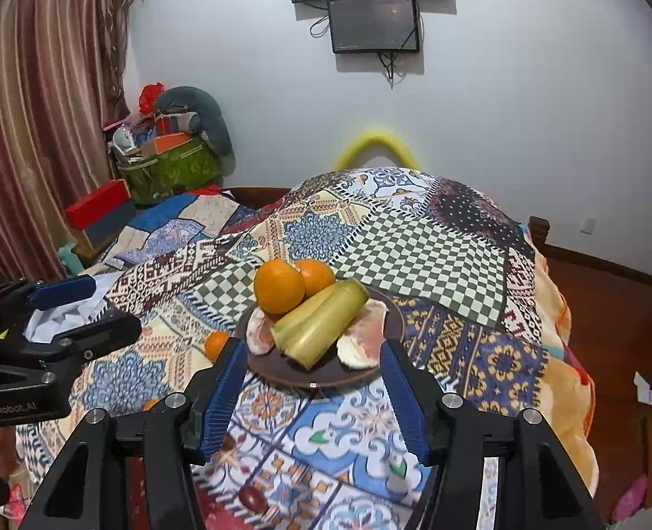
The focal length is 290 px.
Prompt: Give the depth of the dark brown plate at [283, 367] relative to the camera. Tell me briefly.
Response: I'd estimate 28 centimetres.

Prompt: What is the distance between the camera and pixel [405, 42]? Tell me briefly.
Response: That's 92 centimetres.

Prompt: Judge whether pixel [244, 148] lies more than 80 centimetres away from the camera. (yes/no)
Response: Yes.

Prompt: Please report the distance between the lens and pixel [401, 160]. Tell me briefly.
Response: The camera is 134 centimetres from pixel [401, 160].

